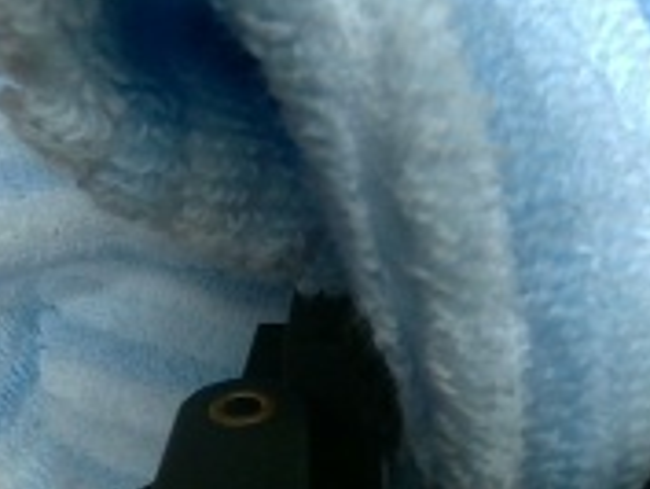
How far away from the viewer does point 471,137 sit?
6.7cm

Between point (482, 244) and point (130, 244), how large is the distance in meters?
0.065

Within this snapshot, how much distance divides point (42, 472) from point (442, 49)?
9.1 cm

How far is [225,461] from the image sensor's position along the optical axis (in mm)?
66

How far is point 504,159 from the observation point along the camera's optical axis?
67mm

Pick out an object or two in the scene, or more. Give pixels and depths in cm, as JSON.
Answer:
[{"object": "blue striped towel", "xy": [387, 159], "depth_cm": 6.9}]

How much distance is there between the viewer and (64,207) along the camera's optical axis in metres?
0.119

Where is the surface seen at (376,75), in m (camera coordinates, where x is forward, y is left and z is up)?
(0.068, -0.004, 0.014)

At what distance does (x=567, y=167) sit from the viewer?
0.067 metres

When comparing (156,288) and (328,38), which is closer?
(328,38)

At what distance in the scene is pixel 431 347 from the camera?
7.1 centimetres

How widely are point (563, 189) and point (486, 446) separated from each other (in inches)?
0.95

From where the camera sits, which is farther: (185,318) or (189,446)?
(185,318)

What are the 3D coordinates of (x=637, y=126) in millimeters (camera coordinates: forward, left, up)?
(68, -27, 10)

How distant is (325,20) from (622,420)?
4.5 cm

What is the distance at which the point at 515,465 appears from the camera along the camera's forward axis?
0.072m

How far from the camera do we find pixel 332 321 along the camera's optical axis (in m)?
0.088
